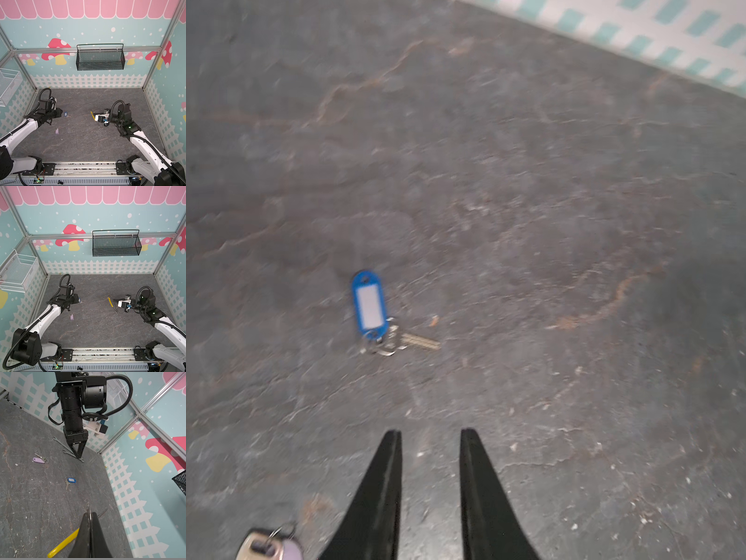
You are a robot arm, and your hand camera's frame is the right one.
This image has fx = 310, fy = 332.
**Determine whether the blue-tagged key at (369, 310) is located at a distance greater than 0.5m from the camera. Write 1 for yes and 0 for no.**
0

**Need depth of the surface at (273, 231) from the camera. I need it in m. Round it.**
Around 0.21m

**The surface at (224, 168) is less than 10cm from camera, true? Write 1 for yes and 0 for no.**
0

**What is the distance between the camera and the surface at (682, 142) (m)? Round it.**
Around 0.45m

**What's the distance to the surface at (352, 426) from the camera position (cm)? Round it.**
Around 21cm

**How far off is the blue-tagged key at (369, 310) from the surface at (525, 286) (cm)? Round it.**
Around 14cm

